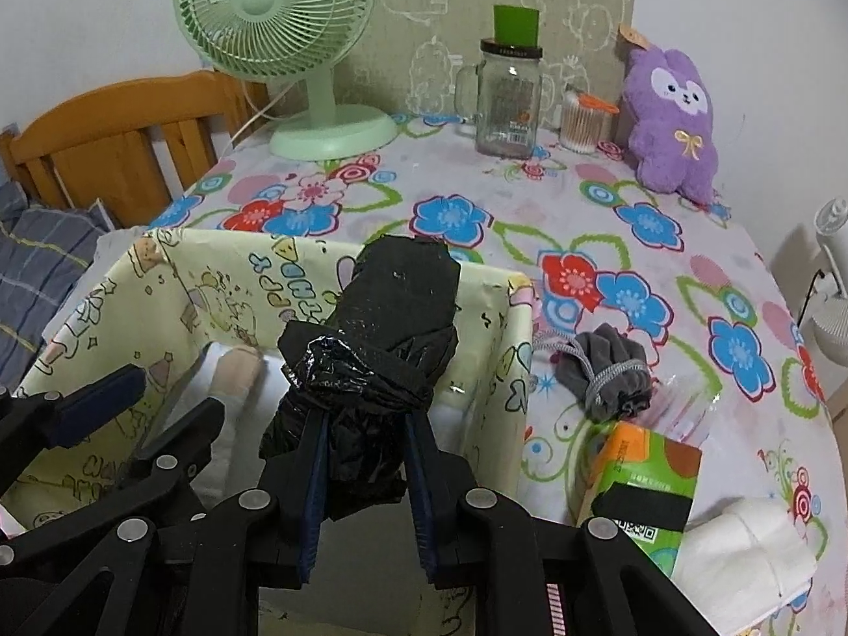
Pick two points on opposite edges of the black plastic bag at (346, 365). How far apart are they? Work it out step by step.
Actual size ~ 5.3 cm
Edge pixels: (278, 341), (431, 396)
Apparent size = sqrt((431 - 278)**2 + (396 - 341)**2) = 163 px
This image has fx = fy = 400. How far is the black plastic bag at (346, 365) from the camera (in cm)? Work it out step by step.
Distance = focal length * actual size / apparent size = 400 * 5.3 / 163 = 13.0 cm
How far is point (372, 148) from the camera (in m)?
0.459
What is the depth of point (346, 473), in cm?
11.3
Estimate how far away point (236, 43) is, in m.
0.319
